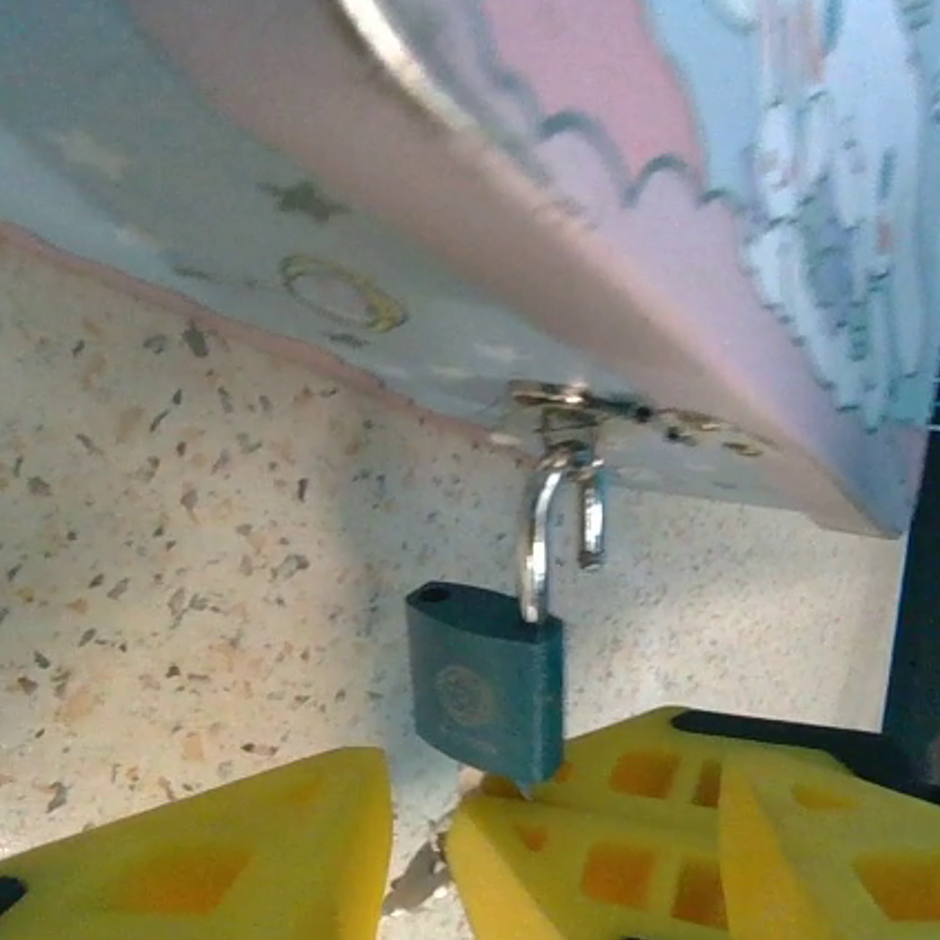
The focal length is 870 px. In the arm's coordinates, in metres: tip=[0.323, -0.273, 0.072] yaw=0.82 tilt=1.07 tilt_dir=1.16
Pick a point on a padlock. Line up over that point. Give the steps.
Padlock: at (485, 650)
Where the gripper would land: (198, 678)
Error right in the picture ≈ 0.019 m
Error up in the picture ≈ 0.005 m
Picture right, in the arm's axes = (cos(yaw), sin(yaw)) = (cos(0.82), sin(0.82)) = (0.682, 0.731)
Picture up, in the arm's axes = (-sin(yaw), cos(yaw)) = (-0.731, 0.682)
Move = error right × picture right + error up × picture up = 0.019 × (0.682, 0.731) + 0.005 × (-0.731, 0.682) = (0.009, 0.017) m
Target = tip + move = (0.323, -0.273) + (0.009, 0.017) = (0.332, -0.256) m
Distance to move = √(0.009² + 0.017²) = 0.019 m
Lined up before the move (within 0.02 m)? 0.019 < 0.02, so yes
